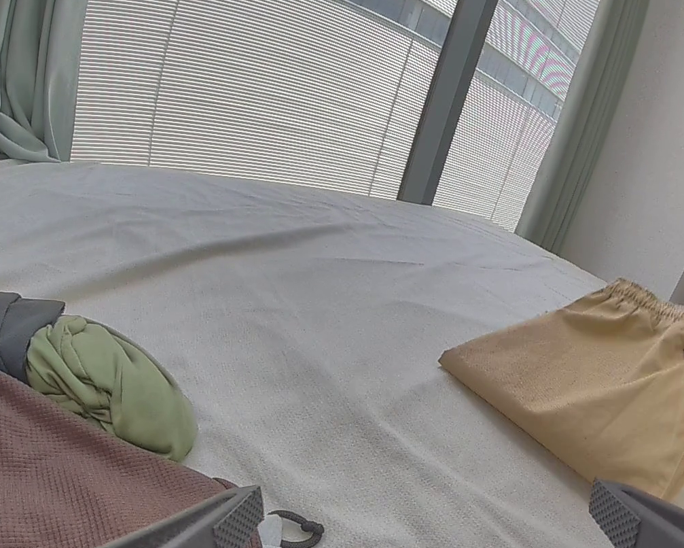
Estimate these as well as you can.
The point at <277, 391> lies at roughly 10.7 inches from the camera.
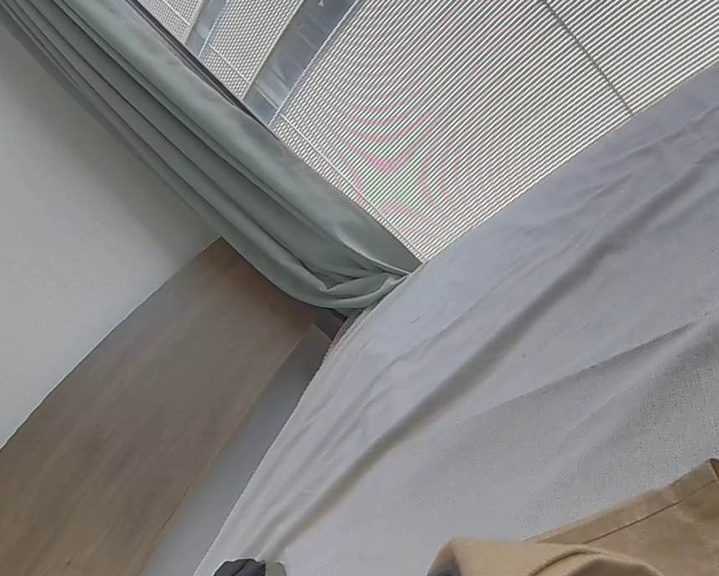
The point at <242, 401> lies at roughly 44.3 inches from the camera.
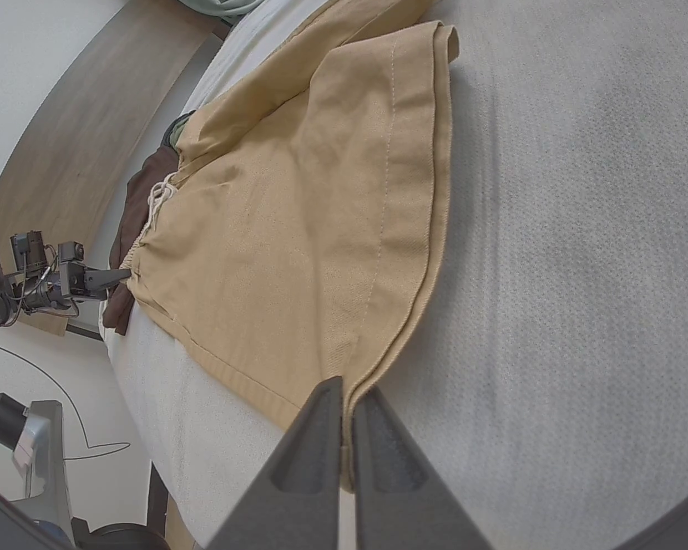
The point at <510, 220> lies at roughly 3.8 inches from the camera.
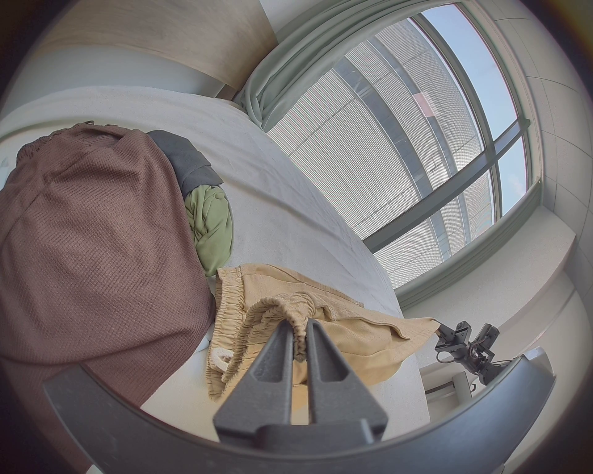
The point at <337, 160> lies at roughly 43.5 inches from the camera.
